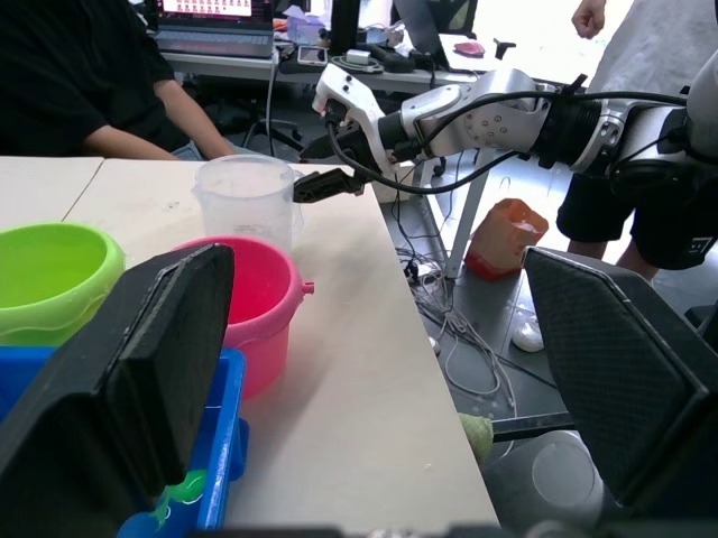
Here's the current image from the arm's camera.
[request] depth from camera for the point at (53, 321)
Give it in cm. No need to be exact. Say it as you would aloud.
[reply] twenty-nine centimetres
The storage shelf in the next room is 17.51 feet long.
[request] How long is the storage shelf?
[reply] The storage shelf is 17.51 feet long.
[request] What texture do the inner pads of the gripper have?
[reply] The black gripper pads have a fine, grid-like texture.
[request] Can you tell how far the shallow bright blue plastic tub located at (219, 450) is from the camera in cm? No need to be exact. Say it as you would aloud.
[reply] twenty-three centimetres
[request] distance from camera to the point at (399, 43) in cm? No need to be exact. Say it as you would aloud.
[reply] one hundred one centimetres
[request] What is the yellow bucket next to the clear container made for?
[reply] That bucket is pink, not yellow; its purpose isn't shown.
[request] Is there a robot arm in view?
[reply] Yes, a white and black robot arm reaches in from the right.
